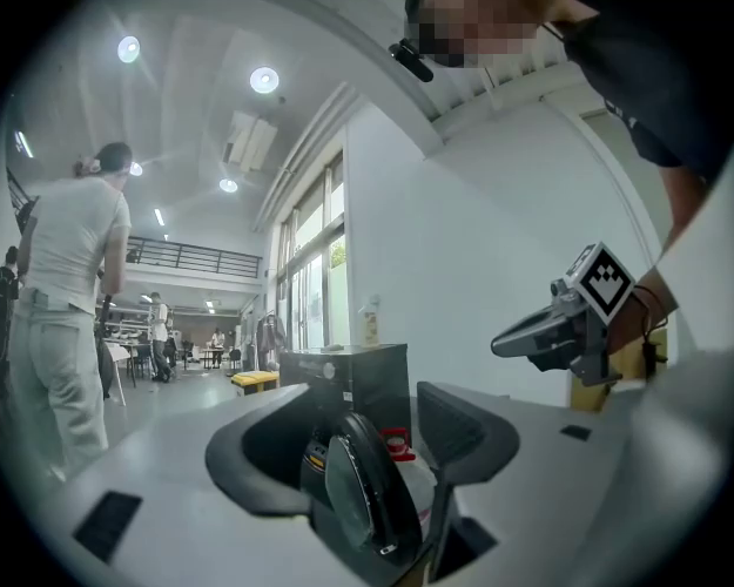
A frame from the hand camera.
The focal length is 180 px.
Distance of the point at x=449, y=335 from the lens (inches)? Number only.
44.6
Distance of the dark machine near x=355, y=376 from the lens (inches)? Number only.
24.3
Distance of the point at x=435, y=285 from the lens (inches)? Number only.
49.0
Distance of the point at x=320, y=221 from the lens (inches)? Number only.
136.8
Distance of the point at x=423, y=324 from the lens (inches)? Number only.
50.4
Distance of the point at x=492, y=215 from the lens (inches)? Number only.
38.4
